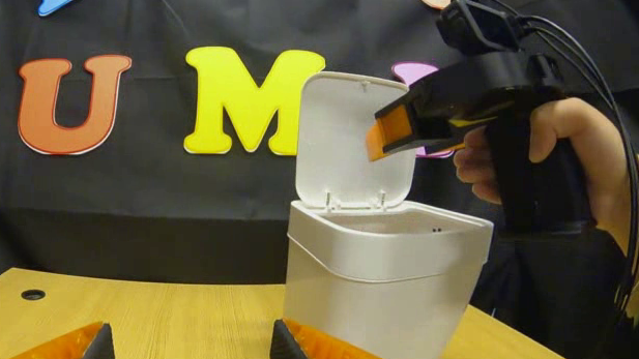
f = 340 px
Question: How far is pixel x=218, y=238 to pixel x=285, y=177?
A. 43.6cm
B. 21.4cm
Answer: B

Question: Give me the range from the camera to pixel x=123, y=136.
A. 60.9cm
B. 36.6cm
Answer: A

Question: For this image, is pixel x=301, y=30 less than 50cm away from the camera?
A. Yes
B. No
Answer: B

